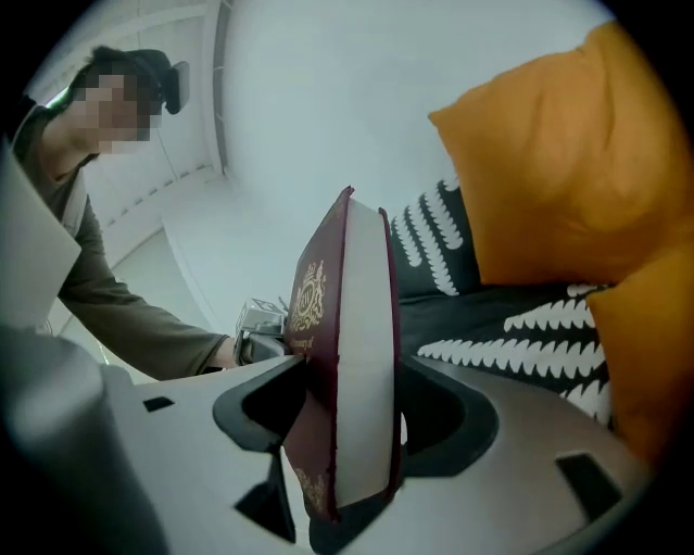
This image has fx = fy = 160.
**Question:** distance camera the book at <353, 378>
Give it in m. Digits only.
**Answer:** 0.073

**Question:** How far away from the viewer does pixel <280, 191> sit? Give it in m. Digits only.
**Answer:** 1.039

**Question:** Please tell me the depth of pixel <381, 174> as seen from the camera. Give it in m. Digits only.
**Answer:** 0.520

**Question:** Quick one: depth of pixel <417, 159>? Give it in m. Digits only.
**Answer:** 0.399

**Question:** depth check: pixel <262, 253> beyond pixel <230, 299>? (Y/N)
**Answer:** Y

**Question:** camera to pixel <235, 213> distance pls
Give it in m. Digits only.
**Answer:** 1.582

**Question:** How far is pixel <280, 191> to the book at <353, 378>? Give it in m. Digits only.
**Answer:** 1.261

